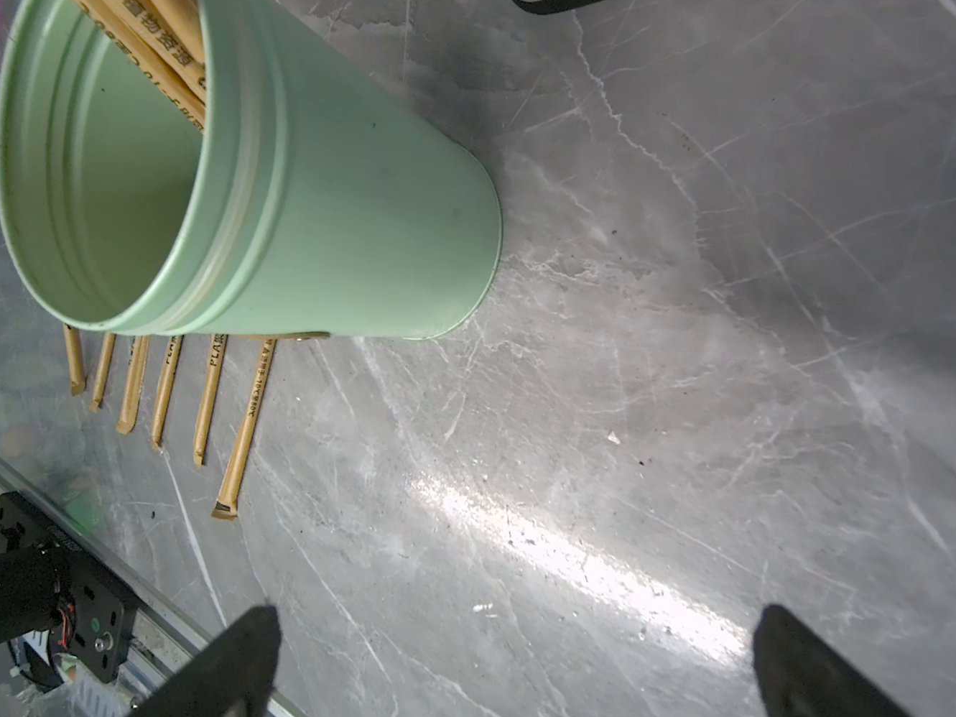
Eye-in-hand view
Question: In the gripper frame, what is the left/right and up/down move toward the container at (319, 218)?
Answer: left: 5.5cm, up: 5.9cm

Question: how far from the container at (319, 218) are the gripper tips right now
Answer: 11.4cm

